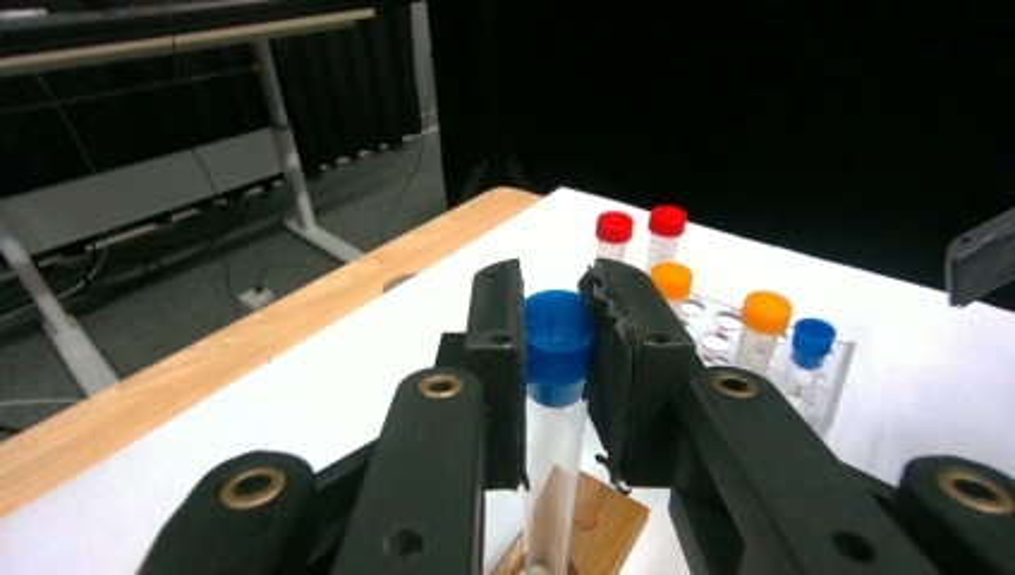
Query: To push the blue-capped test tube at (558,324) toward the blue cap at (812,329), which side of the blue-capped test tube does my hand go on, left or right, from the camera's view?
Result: left
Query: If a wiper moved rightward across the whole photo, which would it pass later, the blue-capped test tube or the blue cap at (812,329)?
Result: the blue cap
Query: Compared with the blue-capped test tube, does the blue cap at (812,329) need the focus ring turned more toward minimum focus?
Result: no
